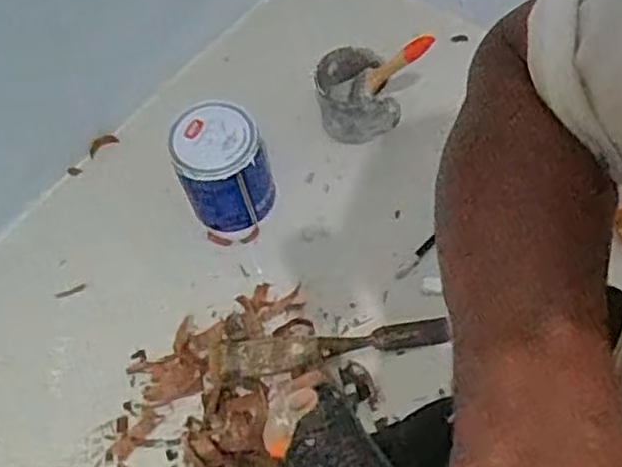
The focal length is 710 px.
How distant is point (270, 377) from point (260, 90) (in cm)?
59.8

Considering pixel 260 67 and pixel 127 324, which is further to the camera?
pixel 260 67

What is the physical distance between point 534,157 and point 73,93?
0.793 meters

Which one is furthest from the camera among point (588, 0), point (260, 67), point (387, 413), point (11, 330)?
point (260, 67)

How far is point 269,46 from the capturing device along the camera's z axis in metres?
1.161

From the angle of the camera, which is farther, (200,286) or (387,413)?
(200,286)

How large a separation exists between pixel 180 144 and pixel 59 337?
0.852ft

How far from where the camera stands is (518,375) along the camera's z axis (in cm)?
23.4

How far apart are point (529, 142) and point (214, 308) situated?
59.5cm

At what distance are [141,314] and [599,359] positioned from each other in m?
0.677

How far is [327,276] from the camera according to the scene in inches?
34.10

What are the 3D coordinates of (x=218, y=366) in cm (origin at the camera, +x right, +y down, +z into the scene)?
(-10.0, 14.5, 80.3)

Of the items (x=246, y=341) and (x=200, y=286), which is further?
(x=200, y=286)

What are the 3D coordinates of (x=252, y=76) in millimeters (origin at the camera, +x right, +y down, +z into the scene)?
(-96, -261, 1178)

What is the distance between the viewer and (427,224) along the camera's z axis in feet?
2.877

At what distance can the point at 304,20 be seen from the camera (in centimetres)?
124.9

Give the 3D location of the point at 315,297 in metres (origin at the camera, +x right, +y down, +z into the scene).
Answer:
(0.005, 0.075, 0.850)

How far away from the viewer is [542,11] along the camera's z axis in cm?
31.7

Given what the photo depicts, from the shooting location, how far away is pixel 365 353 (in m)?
0.802

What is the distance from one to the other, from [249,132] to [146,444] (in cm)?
35.4

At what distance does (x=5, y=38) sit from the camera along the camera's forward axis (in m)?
0.768

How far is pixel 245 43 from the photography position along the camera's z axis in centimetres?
109.1

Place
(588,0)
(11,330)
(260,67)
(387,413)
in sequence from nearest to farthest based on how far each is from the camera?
(588,0) → (387,413) → (11,330) → (260,67)
